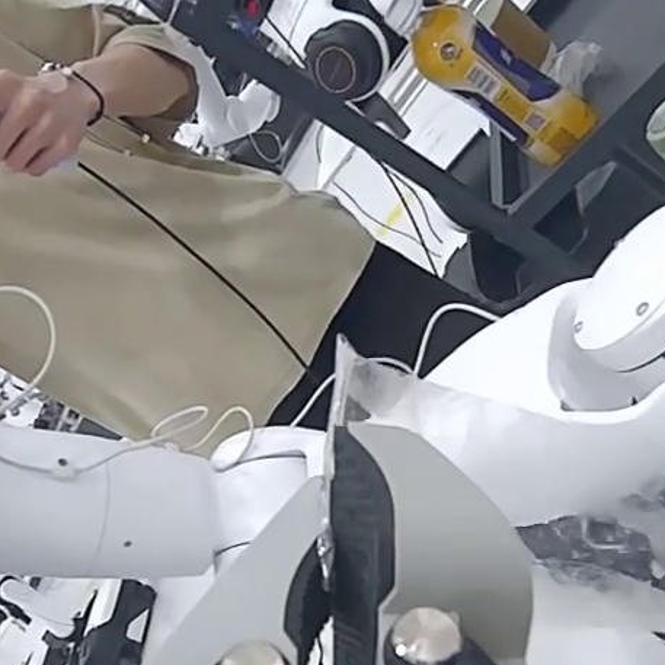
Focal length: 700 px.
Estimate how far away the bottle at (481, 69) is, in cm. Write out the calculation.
Actual size ≈ 17.2 cm
Endpoints: (418, 22), (578, 143)
Size in the image = √((578 - 418)² + (143 - 22)²) = 201 px
Distance from the camera = focal length × actual size / size in the image = 700 × 17.2 / 201 = 59.9 cm
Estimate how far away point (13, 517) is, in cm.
39.5
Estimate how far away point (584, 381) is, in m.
0.32
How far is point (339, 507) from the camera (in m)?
0.11
